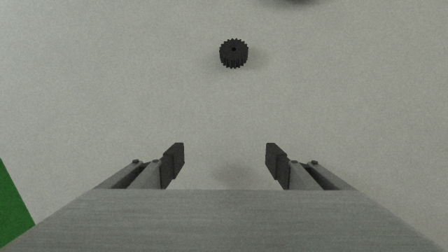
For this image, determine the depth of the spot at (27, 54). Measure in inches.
10.9 in
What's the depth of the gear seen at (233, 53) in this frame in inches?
8.9 in
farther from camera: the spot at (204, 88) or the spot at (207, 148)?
the spot at (204, 88)
